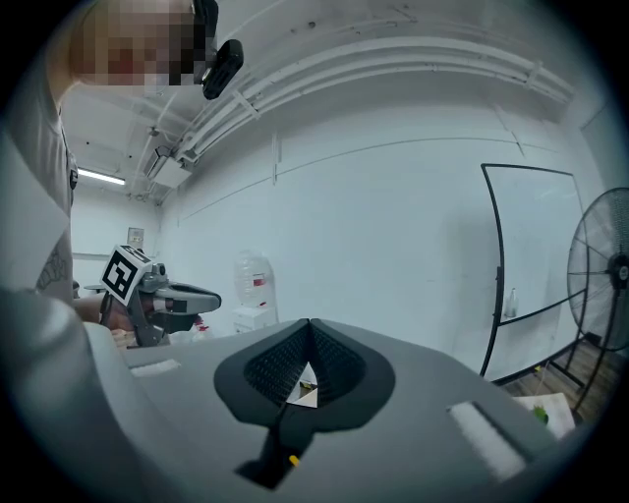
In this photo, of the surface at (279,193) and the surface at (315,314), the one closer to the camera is the surface at (315,314).
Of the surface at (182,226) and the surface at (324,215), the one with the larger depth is the surface at (182,226).
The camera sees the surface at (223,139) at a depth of 1907 millimeters.
